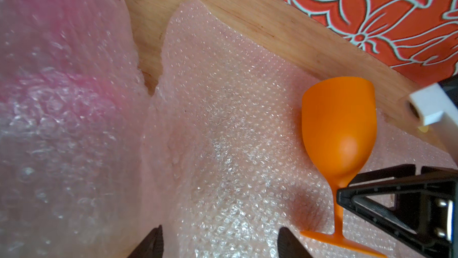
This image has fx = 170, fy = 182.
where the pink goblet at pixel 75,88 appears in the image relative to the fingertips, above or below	Above.
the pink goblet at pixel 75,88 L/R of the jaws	Left.
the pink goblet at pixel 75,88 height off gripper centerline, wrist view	Up: 68 mm.
